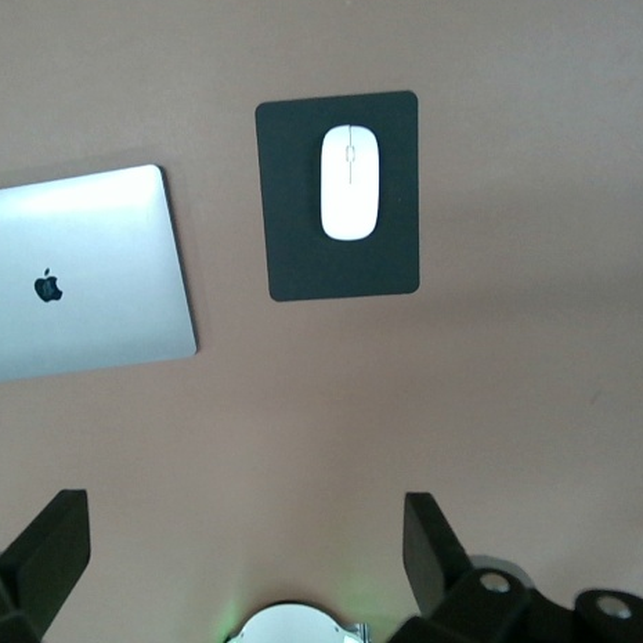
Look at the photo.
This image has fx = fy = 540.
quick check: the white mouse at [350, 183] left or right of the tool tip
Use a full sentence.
In this image, the white mouse at [350, 183] sits on the gripper's right.
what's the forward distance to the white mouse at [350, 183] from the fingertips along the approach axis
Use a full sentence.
For the fingertips to be even with the white mouse at [350, 183], the arm must advance 0.388 meters.
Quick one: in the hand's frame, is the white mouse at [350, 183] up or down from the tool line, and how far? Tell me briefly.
It's 0.163 meters up in the gripper's frame.
